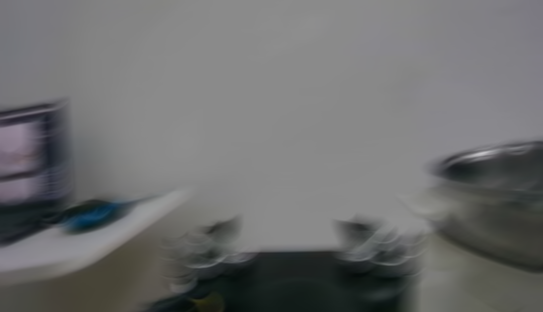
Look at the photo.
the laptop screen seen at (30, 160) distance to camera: 0.620m
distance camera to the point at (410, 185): 0.628m
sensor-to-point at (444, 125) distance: 0.602m
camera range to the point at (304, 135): 0.643m
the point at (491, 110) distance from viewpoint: 0.585m
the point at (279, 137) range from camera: 0.651m
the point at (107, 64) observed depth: 0.683m
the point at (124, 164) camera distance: 0.703m
